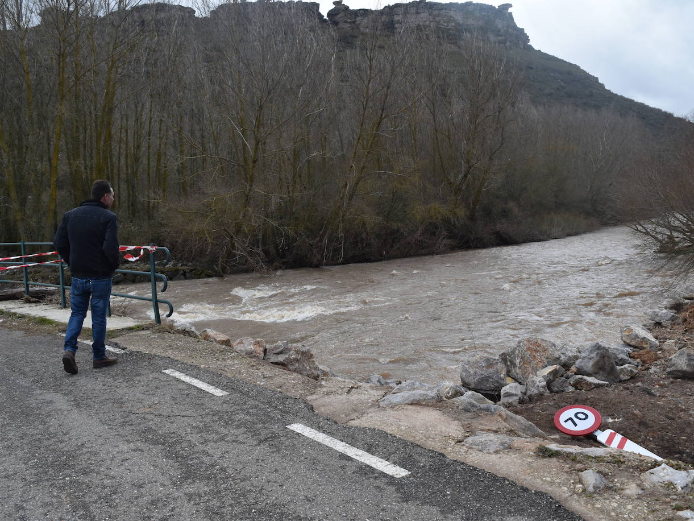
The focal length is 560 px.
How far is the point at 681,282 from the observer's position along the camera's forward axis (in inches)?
727

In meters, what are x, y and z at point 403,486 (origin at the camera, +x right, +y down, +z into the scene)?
(0.34, 1.38, 3.44)

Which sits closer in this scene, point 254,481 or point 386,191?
point 254,481

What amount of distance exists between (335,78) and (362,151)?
3.90 meters

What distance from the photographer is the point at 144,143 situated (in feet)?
101

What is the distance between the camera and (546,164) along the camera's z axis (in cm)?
4002

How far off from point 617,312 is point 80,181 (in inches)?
891

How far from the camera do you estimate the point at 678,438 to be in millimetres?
5363

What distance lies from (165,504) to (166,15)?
29.2 m

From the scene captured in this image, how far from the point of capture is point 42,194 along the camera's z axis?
26.1 m

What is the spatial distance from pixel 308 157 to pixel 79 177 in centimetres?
1050

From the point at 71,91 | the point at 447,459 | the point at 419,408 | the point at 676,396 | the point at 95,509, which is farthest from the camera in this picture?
the point at 71,91

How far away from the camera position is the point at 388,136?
2726 centimetres

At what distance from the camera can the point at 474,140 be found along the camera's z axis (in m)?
33.3

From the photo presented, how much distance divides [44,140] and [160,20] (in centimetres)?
813

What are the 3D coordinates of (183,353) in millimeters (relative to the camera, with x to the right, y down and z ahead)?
(-1987, 1128, 6813)

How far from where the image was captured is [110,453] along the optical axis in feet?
13.0

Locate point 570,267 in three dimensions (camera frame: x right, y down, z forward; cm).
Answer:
(926, 27, 2331)

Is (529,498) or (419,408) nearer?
(529,498)

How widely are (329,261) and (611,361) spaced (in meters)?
19.6

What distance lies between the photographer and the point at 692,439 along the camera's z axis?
5347mm

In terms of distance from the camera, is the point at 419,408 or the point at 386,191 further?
the point at 386,191

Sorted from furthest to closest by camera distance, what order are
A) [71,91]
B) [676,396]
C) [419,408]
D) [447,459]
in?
[71,91] > [676,396] > [419,408] > [447,459]
